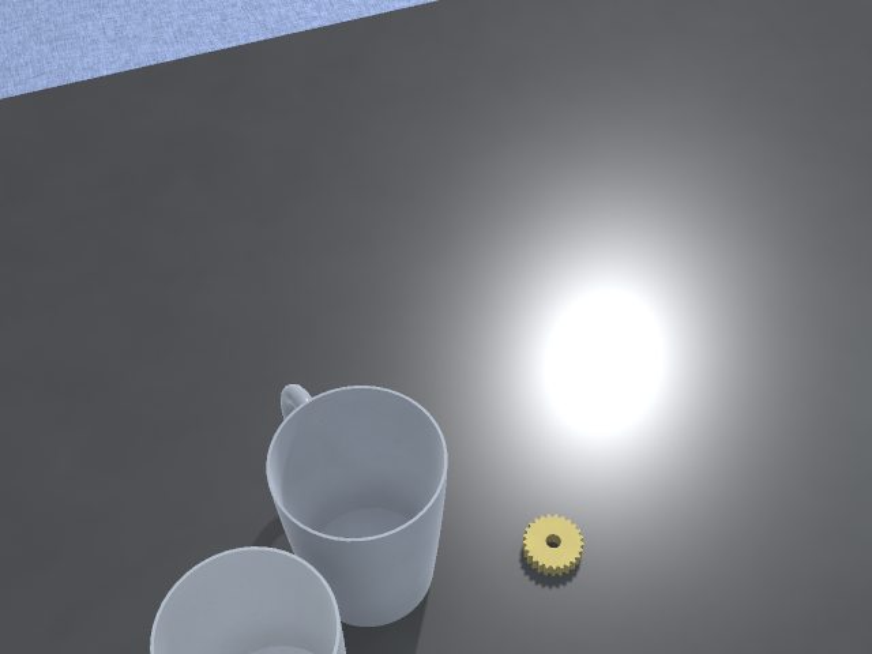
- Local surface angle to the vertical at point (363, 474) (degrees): 5 degrees
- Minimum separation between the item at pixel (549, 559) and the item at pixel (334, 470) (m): 0.050 metres
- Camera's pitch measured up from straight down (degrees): 39 degrees
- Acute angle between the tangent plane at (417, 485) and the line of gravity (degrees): 4 degrees
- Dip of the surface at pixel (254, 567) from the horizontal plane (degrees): 90 degrees
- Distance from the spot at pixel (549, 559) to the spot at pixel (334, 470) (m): 0.128 metres
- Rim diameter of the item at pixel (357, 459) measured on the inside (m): 0.083 metres
